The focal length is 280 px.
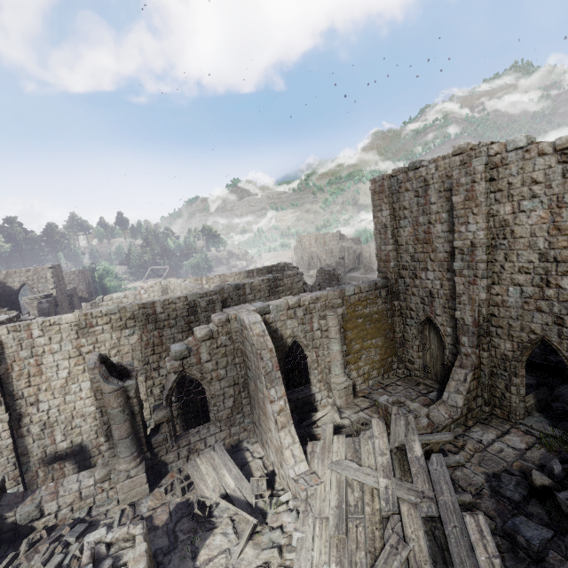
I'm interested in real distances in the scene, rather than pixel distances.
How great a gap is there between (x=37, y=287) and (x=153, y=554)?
92.9ft

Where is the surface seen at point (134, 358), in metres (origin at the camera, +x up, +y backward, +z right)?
(-3.79, -14.36, -7.56)

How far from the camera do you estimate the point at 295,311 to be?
14062 millimetres

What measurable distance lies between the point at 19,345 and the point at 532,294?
21171mm

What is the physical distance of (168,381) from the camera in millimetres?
12141

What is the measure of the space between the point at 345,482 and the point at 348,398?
243 inches

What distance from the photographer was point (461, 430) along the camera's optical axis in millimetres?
12195

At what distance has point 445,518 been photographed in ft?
23.9

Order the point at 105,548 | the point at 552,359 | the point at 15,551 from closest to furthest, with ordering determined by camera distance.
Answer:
the point at 105,548 < the point at 15,551 < the point at 552,359

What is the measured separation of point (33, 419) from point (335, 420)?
1362 centimetres

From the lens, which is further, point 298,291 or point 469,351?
point 298,291

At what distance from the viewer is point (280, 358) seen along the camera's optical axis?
13.9m

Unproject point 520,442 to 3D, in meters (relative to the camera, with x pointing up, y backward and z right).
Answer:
(-6.25, -11.21, 9.34)

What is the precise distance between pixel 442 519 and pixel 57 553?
442 inches

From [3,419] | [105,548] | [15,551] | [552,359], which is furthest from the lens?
[552,359]

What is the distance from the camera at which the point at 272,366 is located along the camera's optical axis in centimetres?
1071

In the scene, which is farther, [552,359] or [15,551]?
[552,359]

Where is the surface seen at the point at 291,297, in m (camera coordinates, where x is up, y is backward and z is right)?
(-0.69, -14.29, 0.38)

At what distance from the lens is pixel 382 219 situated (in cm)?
1661

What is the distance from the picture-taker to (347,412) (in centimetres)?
1440

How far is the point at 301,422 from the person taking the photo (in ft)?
46.1

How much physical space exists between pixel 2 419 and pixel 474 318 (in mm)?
20643

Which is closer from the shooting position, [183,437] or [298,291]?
[183,437]
